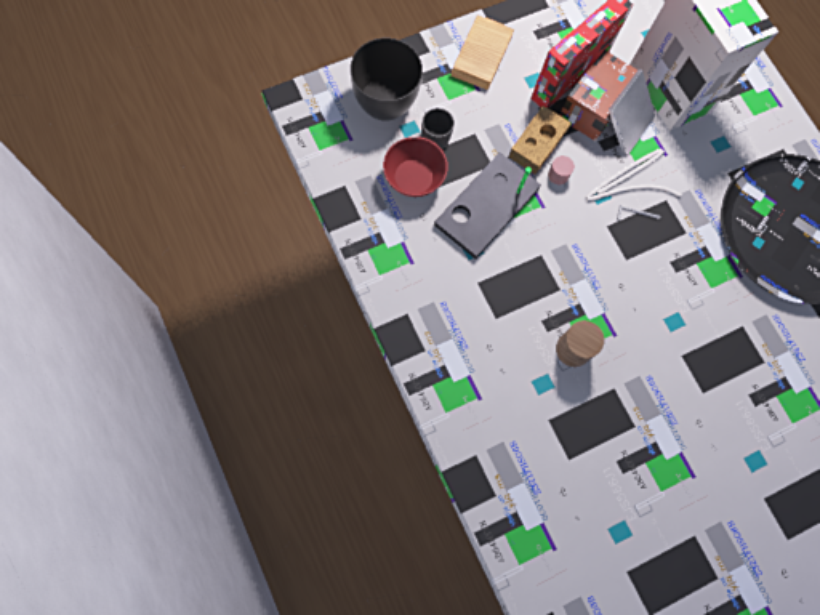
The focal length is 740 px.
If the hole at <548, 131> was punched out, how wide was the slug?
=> about 2 centimeters
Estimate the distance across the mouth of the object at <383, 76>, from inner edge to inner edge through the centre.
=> about 9 centimeters
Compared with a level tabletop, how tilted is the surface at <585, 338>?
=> about 0 deg
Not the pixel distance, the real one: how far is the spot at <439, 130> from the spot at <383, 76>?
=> about 11 centimeters
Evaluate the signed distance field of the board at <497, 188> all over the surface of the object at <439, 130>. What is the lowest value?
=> about 6 centimeters
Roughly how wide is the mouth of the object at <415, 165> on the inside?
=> about 8 centimeters
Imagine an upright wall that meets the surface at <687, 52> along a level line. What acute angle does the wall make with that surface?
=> about 0 deg
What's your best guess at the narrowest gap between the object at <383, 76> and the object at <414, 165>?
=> about 3 centimeters
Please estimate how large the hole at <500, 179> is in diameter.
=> about 2 centimeters
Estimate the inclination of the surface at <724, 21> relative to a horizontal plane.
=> about 0 deg
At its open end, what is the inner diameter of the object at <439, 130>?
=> about 4 centimeters
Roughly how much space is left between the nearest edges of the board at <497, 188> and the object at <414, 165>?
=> about 3 centimeters
